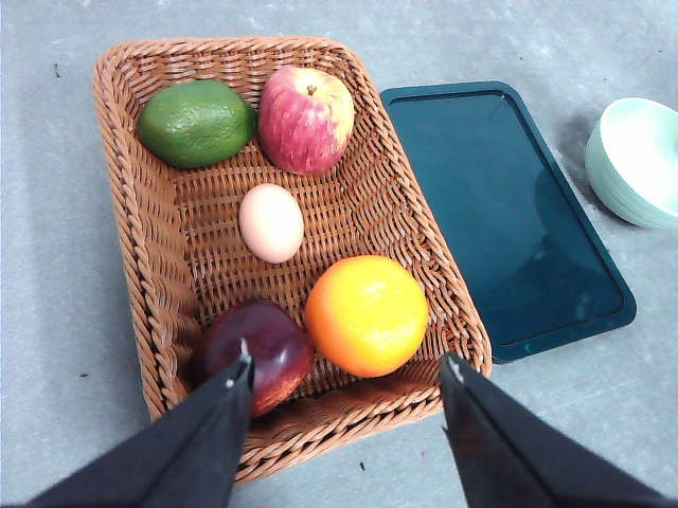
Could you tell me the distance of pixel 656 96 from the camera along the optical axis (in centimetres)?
58.2

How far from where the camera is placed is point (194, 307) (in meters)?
0.315

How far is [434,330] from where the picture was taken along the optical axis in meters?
0.321

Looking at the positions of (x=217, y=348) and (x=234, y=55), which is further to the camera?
(x=234, y=55)

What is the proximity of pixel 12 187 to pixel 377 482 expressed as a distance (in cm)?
32.0

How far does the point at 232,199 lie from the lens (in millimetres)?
362

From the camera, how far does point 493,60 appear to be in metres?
0.534

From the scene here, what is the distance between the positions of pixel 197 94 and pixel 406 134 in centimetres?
19.5

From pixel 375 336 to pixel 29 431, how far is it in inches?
8.09

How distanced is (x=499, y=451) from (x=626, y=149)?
533 mm

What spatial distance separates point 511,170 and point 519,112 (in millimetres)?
78

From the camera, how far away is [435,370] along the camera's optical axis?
0.305m

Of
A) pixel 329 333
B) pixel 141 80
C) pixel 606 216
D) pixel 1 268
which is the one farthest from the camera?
pixel 606 216

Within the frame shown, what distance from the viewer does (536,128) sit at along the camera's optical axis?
1.610 feet

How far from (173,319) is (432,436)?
18.9 centimetres

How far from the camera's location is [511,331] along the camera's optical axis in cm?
38.1

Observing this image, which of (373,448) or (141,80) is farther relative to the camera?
(141,80)

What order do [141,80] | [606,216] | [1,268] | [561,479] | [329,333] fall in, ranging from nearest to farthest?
[561,479] < [329,333] < [1,268] < [141,80] < [606,216]

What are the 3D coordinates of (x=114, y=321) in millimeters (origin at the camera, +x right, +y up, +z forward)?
(-154, -44, 314)

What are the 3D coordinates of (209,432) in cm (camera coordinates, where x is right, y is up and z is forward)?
(-2.7, -3.4, 9.1)

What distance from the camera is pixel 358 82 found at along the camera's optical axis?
1.244ft

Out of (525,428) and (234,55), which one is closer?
(525,428)

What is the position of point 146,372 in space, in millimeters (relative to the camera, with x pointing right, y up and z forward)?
(-104, -60, 245)
